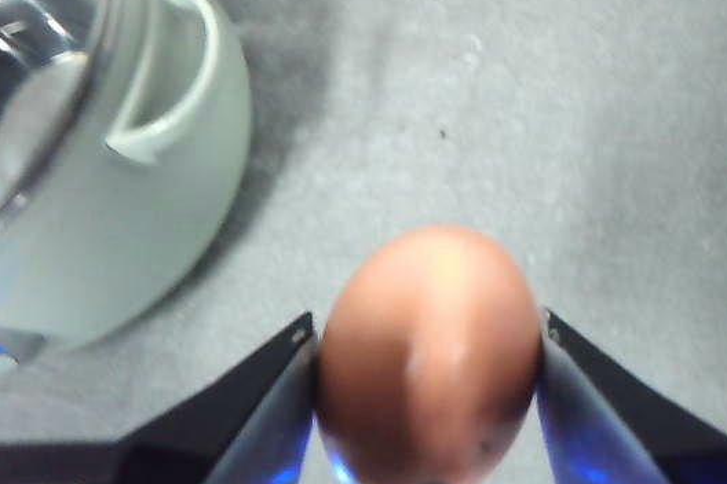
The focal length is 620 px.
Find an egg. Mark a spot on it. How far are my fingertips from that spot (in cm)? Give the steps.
Where the fingertips would meet: pixel (426, 328), depth ≈ 13.4 cm
Egg: pixel (430, 351), depth ≈ 10.1 cm
Ahead = object depth − fingertip depth = 10.1 − 13.4 = -3.3 cm
Right of the fingertips ≈ 0.1 cm
Down from the fingertips ≈ -0.3 cm
Total distance = √(ahead² + right² + down²) = √((-3.3)² + 0.1² + (-0.3)²) = 3.3 cm
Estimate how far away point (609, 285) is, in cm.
31.1
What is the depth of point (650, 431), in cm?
8.5
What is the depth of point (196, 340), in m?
0.340
